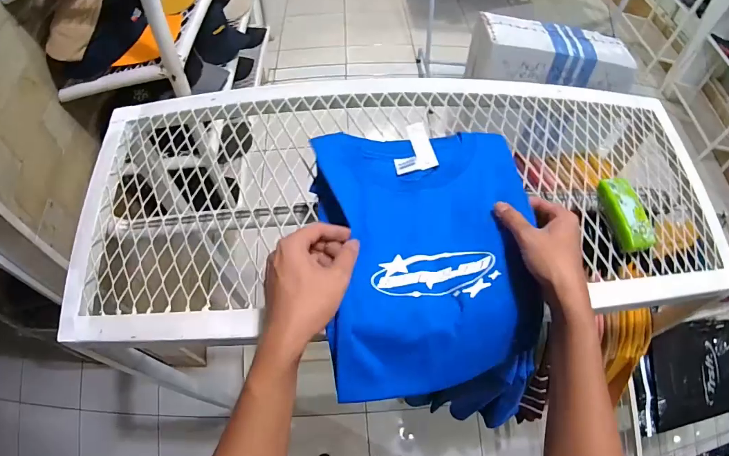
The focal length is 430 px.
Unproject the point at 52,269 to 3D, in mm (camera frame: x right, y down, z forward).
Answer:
(-578, 60, 631)

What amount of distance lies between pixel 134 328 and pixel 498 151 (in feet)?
1.634

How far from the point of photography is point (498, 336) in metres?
0.445

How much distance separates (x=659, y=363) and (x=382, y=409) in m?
0.898

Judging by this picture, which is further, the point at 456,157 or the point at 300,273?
the point at 456,157

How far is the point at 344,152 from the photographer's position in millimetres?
545

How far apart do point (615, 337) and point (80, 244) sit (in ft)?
2.894

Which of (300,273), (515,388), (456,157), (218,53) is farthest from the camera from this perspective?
(218,53)

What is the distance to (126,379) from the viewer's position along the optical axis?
1358 mm

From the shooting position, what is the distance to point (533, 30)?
1358 millimetres

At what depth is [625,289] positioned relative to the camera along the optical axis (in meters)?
0.467

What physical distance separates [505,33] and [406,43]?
105.1cm

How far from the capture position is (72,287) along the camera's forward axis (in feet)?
1.530

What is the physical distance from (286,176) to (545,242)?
32.9 cm

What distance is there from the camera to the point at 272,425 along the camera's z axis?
0.342m

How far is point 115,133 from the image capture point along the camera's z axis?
58.9cm

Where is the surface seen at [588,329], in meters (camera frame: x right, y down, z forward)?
(0.212, 0.093, 0.355)

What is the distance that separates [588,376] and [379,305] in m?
0.226

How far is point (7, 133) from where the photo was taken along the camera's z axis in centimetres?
52.2

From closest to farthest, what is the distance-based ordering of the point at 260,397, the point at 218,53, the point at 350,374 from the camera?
the point at 260,397
the point at 350,374
the point at 218,53

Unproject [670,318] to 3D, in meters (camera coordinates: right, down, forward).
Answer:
(0.584, 0.159, 0.650)

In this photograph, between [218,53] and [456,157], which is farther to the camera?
[218,53]
